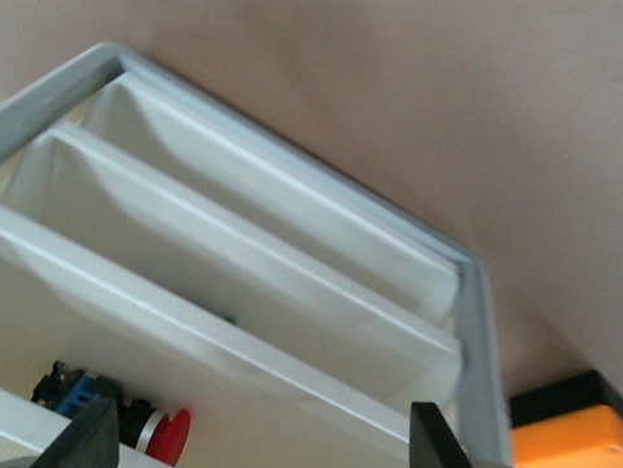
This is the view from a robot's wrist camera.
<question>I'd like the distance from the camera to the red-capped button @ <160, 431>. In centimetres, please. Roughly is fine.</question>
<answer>25</answer>
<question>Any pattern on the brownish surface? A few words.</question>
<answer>No, it looks plain</answer>
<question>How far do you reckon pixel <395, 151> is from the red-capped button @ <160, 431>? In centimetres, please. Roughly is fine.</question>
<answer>21</answer>
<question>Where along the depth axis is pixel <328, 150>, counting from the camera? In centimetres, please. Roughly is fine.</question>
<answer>32</answer>
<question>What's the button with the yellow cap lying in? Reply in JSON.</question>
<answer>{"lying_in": "white bin", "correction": "the cap is red, not yellow"}</answer>
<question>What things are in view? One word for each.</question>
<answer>Bins, button, gripper, frame, surface</answer>
